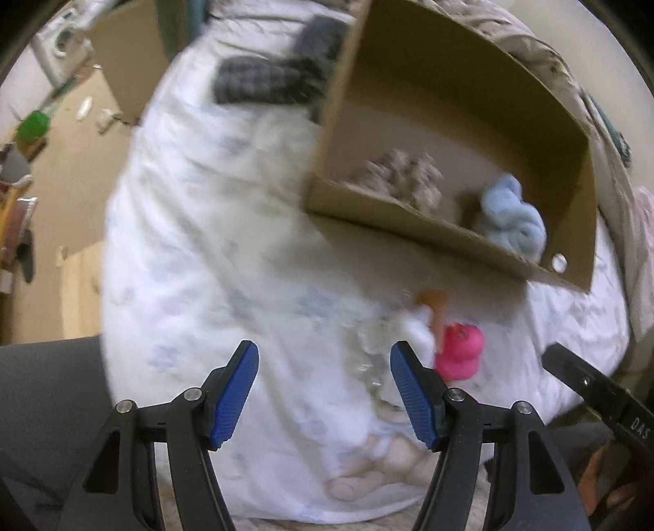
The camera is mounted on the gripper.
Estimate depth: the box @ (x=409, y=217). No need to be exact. About 12cm.
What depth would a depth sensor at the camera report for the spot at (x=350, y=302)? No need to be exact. About 18cm.
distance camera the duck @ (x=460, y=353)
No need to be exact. About 16cm.
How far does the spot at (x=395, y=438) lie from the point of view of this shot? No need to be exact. About 16cm.
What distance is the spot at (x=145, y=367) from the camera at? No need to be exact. About 14cm.
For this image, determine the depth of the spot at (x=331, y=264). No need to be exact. About 18cm.
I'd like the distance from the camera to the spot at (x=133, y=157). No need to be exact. About 18cm.
